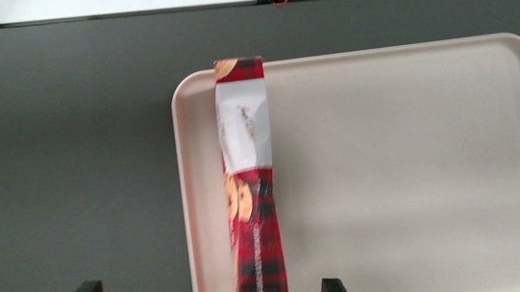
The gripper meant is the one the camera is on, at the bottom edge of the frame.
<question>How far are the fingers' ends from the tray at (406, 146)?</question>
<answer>The fingertips are 0.277 m from the tray at (406, 146).</answer>
